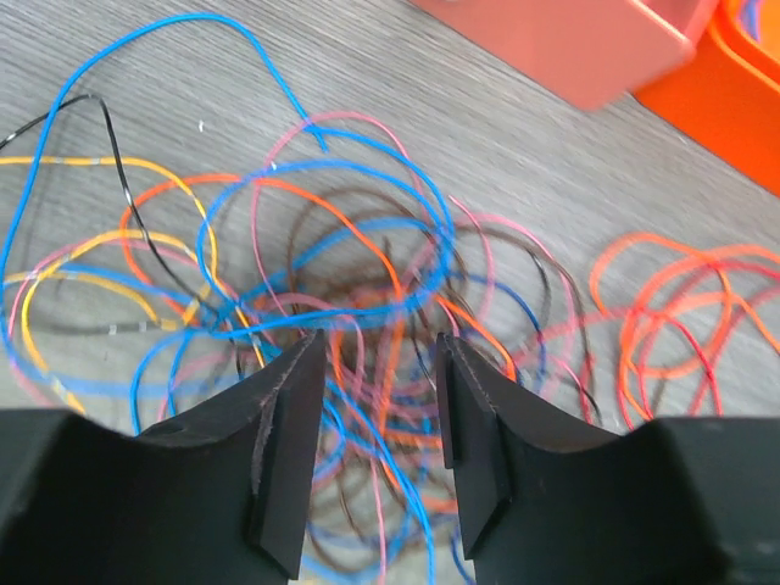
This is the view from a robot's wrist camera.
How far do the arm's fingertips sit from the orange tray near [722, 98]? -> ~186 millimetres.
